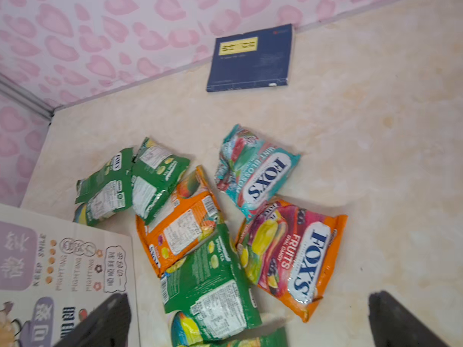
the orange pouch at <288, 242> offset left or right of the gripper:
right: 0.06 m
fingers to the orange pouch at <288, 242> forward along the gripper's axis:
0.20 m
